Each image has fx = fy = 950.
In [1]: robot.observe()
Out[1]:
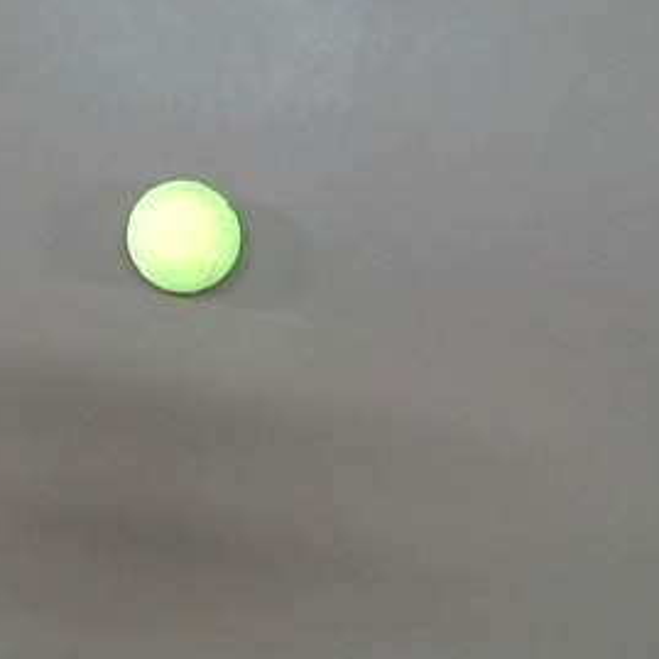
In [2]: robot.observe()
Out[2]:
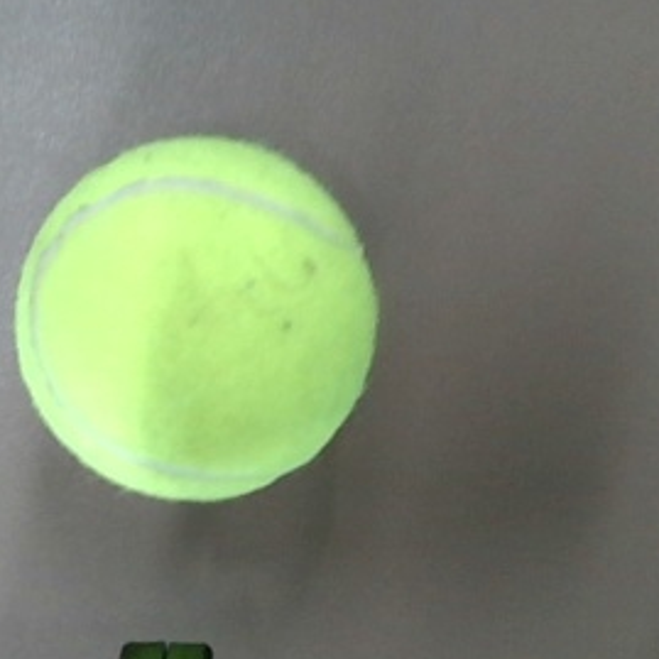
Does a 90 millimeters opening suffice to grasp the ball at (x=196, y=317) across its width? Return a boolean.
True
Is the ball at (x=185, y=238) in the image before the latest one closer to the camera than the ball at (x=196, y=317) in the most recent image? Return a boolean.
False
